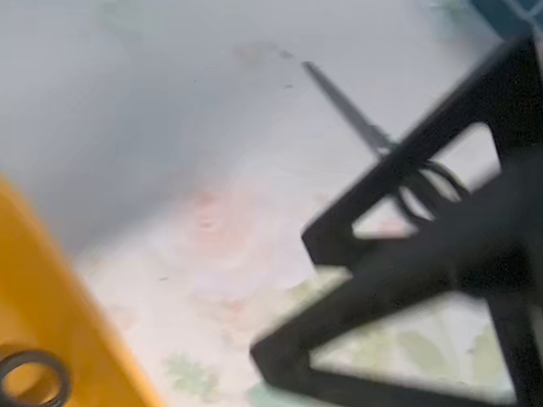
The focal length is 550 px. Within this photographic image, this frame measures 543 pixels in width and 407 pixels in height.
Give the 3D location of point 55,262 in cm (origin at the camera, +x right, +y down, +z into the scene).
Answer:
(-9.4, 2.4, 22.6)

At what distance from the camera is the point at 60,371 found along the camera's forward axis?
0.240 metres

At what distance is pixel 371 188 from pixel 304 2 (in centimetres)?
35.3

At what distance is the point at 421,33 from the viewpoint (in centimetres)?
57.9

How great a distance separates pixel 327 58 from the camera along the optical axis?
491mm

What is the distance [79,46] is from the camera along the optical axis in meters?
0.374

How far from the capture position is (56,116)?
337mm

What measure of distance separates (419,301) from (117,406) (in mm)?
145

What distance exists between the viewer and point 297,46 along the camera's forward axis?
0.481m

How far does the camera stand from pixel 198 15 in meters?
0.444

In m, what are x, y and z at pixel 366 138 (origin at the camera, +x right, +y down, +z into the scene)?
(0.069, -0.043, 0.462)

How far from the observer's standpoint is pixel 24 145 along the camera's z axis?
0.316 m

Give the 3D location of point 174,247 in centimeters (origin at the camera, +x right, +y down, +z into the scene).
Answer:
(-6.0, 2.6, 32.8)

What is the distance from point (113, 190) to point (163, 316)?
8.1cm

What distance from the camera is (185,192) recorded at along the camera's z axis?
0.353 m

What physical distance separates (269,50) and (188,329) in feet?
0.789
